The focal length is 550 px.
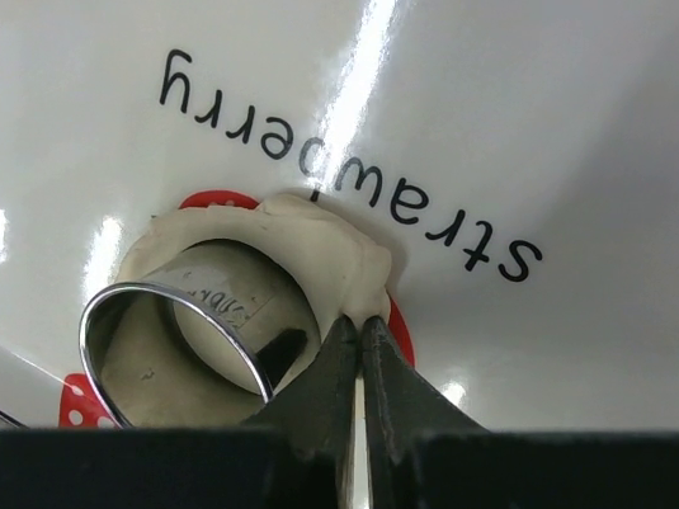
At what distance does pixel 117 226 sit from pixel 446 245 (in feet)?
0.345

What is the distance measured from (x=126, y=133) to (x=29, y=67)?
0.116ft

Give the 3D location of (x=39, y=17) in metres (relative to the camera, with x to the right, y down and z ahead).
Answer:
(-0.082, -0.065, 0.155)

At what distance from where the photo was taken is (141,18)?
5.60 inches

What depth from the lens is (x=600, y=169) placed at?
0.113 metres

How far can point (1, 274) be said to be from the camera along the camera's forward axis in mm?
211

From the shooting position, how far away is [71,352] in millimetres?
214

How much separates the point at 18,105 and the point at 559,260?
0.534 ft

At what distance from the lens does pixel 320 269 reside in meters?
0.143

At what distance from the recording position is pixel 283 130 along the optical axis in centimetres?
13.9

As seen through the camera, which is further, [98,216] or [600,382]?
[98,216]

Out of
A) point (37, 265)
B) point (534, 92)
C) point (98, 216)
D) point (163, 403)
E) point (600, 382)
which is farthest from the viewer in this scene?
point (37, 265)

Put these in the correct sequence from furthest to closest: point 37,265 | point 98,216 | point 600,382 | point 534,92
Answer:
point 37,265 > point 98,216 > point 600,382 > point 534,92

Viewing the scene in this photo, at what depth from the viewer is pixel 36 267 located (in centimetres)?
20.1

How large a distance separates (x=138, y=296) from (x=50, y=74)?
0.071 m

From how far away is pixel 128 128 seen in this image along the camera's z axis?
15.8 cm

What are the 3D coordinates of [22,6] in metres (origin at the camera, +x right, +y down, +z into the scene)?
(-0.087, -0.068, 0.156)

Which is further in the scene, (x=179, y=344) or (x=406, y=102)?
(x=179, y=344)

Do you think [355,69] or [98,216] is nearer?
[355,69]

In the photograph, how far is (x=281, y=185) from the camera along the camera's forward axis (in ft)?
0.480

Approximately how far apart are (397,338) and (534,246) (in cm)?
4.6

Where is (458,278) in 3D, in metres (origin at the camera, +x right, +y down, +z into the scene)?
(0.030, 0.006, 0.137)

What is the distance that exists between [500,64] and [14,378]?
8.89 inches
